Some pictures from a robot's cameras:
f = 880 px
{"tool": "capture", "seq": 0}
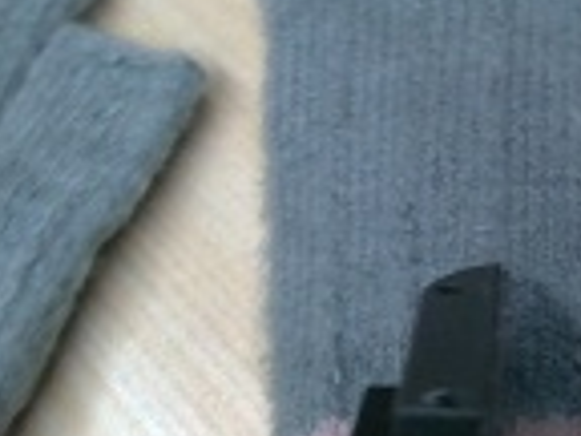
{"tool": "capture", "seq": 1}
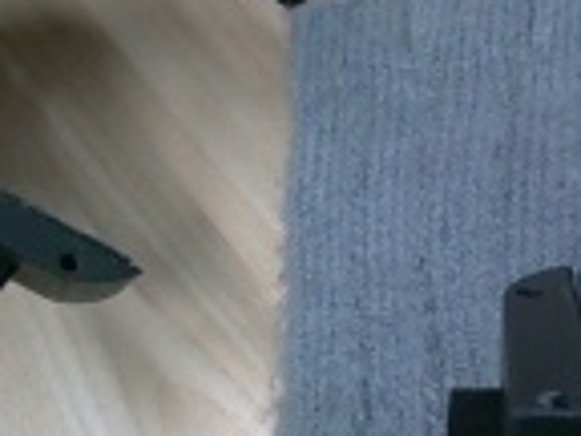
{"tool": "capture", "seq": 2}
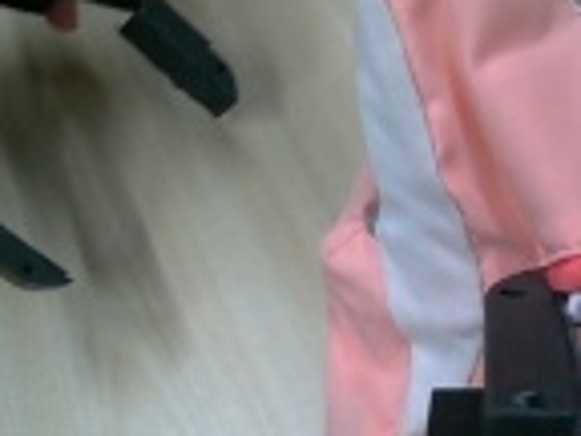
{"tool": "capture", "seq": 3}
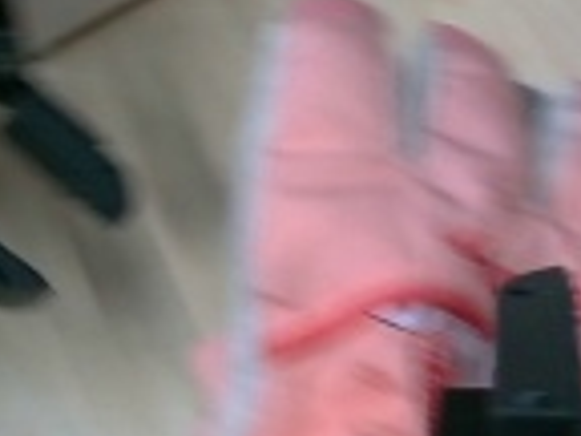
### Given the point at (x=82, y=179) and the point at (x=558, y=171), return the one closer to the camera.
The point at (x=558, y=171)

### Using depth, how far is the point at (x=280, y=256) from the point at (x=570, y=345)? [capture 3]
117 millimetres

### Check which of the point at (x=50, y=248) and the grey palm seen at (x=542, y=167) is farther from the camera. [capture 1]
The point at (x=50, y=248)

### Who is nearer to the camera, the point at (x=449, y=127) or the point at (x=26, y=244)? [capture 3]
The point at (x=449, y=127)

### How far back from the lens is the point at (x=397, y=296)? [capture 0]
109 millimetres

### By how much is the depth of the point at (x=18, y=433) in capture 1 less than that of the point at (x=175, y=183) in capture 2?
118 millimetres

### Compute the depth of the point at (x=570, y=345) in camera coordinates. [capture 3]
81 millimetres

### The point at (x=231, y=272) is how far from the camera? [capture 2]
291 millimetres

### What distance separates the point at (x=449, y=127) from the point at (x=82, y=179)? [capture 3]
103 millimetres

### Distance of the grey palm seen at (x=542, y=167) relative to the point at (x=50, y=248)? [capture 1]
90 millimetres

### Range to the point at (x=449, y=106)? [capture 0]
121 millimetres

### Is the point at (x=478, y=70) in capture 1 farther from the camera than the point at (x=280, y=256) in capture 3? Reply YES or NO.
NO

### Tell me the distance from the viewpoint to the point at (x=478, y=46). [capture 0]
125 millimetres

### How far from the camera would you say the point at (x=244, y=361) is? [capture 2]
272 millimetres

